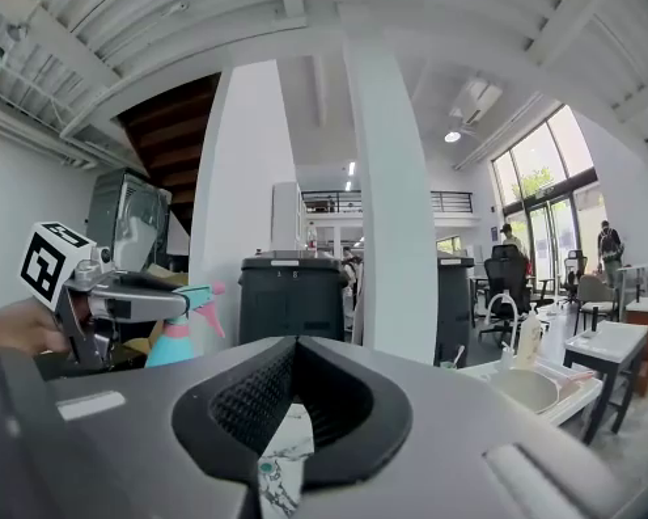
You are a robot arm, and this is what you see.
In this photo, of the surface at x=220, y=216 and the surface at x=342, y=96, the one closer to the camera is the surface at x=220, y=216.
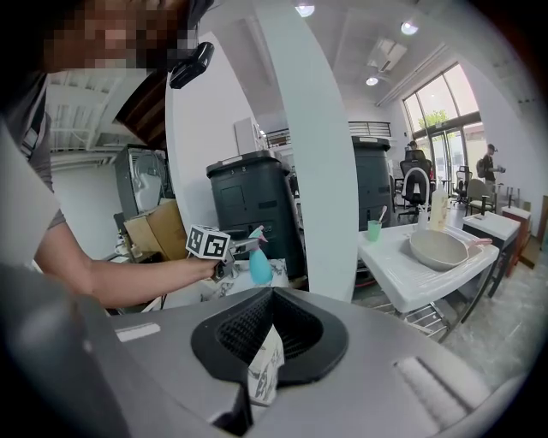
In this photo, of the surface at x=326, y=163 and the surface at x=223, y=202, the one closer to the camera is the surface at x=326, y=163.
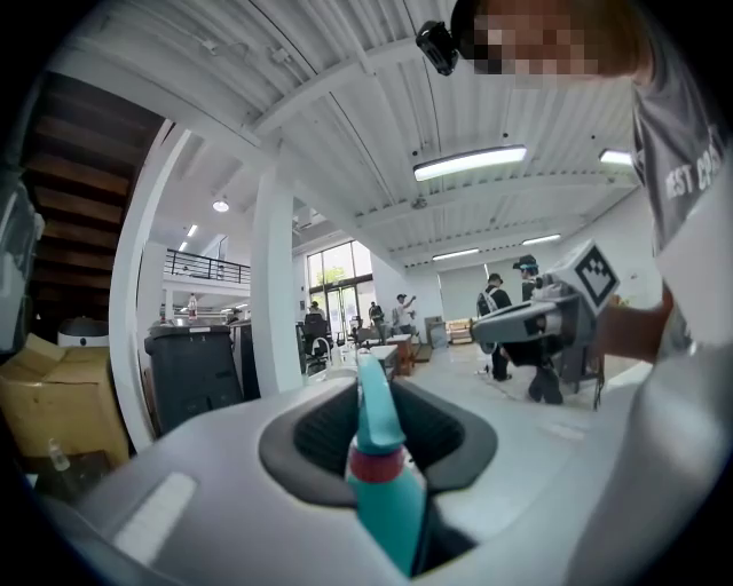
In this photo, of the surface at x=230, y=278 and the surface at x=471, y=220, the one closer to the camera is the surface at x=471, y=220.
